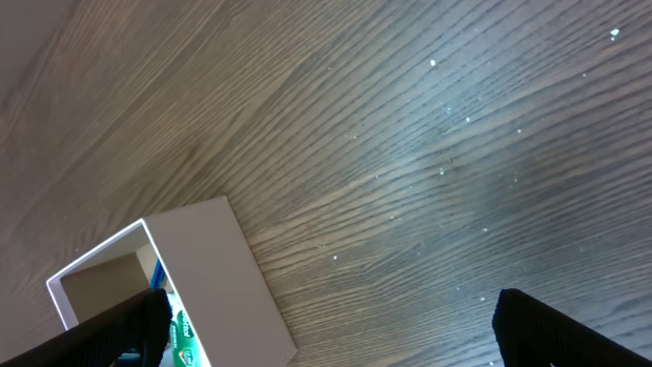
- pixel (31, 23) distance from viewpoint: 479 mm.
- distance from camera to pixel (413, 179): 289 mm.
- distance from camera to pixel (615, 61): 222 mm.
